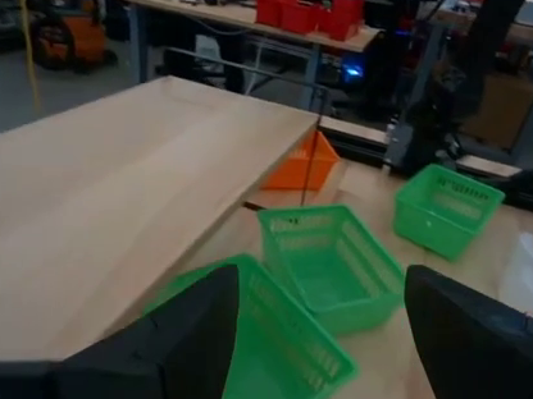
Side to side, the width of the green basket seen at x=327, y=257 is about 16.4 cm.
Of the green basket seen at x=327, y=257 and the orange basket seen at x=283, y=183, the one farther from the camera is the orange basket.
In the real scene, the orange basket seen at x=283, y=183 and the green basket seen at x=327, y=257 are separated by 15.7 cm, point to point.
